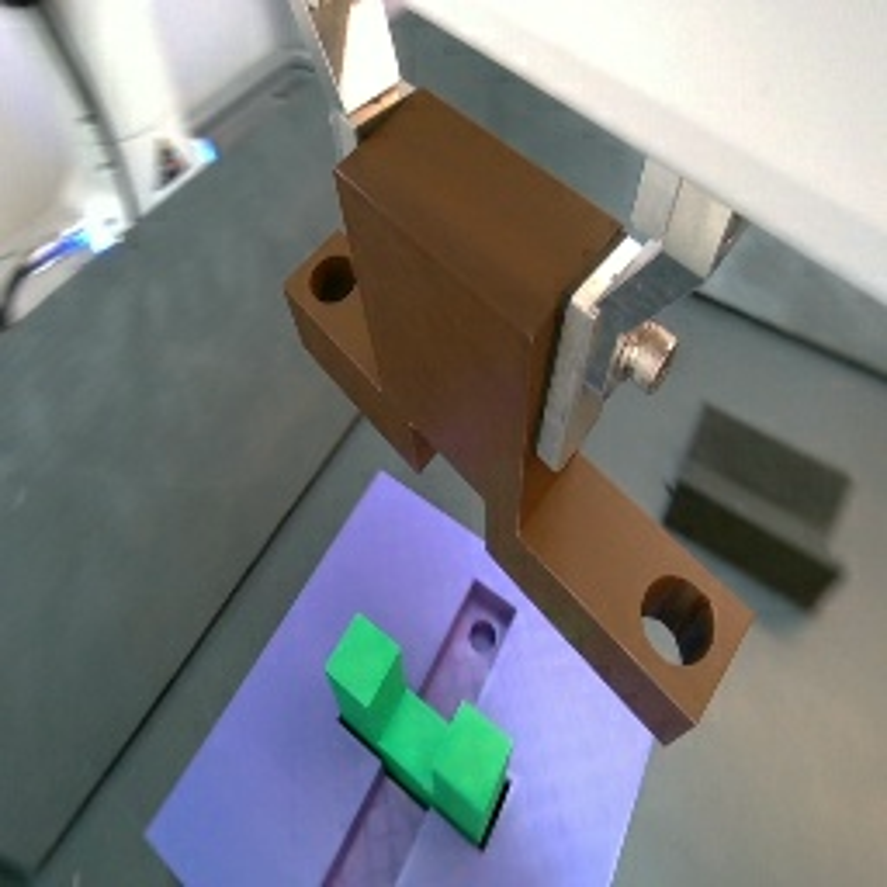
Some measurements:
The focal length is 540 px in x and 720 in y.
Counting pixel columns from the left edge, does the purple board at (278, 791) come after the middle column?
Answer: no
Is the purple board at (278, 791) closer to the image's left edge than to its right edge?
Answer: yes
